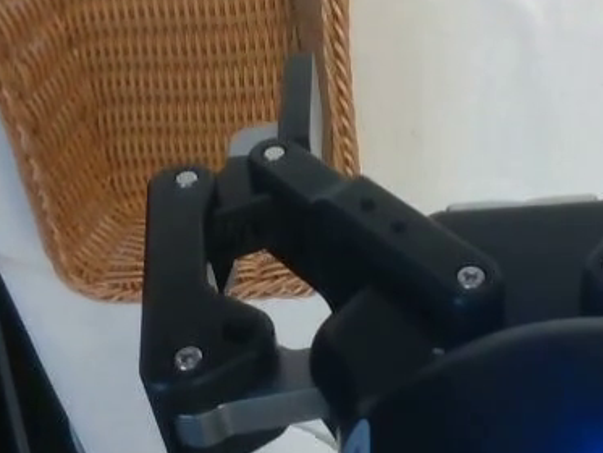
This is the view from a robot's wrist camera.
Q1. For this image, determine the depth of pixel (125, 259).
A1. approx. 64.7 cm

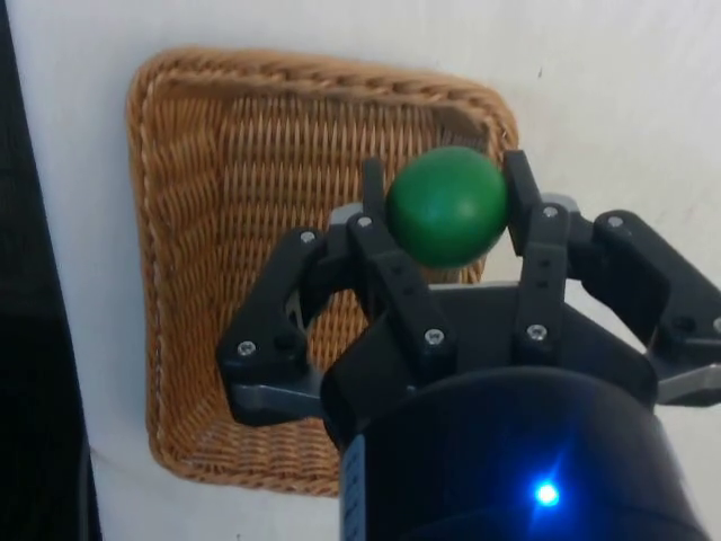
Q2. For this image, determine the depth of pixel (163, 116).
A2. approx. 35.2 cm

